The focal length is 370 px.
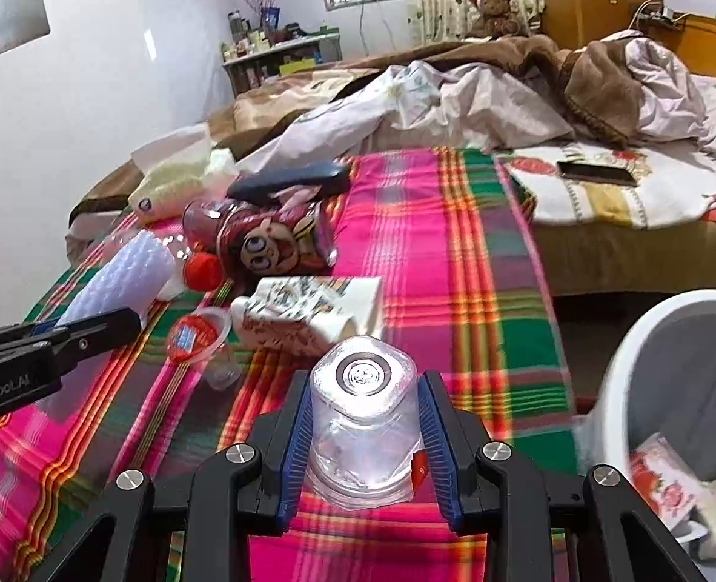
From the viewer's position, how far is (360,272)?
28.3 centimetres

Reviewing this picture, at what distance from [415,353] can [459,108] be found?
63.0cm

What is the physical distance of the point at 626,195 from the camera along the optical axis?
1.634 ft

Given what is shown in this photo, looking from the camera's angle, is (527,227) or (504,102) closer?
(527,227)

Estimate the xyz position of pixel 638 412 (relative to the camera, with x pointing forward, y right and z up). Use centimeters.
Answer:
(19.8, 19.7, -8.6)

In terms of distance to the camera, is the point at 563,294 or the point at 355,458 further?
the point at 563,294

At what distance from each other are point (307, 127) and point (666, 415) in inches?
25.54

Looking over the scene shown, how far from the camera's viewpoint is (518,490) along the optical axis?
2.44 inches

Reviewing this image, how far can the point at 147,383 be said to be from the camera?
23.4 cm

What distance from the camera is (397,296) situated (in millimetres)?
253

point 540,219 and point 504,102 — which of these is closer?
point 540,219

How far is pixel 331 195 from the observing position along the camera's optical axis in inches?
15.39

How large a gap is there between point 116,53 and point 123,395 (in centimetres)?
185.9

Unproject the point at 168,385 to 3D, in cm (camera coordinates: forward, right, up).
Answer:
(23.0, -13.2, -6.5)

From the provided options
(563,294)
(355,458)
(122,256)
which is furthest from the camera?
(563,294)

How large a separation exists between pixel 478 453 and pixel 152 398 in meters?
0.23

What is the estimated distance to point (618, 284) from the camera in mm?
531

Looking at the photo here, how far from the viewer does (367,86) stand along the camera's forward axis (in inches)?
27.16

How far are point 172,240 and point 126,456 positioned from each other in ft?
0.60

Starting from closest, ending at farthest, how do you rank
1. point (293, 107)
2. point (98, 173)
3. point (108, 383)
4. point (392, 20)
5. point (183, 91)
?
1. point (108, 383)
2. point (293, 107)
3. point (98, 173)
4. point (183, 91)
5. point (392, 20)

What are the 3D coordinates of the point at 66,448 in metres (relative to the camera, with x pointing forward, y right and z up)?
(0.193, -0.214, -0.115)

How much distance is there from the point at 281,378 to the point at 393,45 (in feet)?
8.73

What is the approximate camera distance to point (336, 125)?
0.61 m
